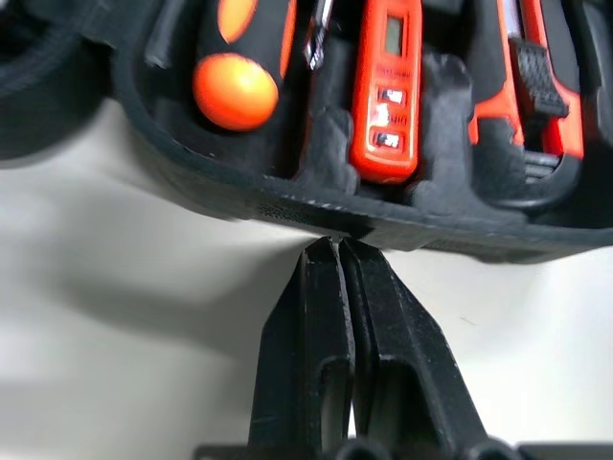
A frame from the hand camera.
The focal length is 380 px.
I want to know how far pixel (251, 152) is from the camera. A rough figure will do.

~105mm

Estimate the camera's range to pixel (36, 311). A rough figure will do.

~89mm

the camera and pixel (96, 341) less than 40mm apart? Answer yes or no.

No

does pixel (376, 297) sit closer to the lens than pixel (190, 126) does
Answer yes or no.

Yes

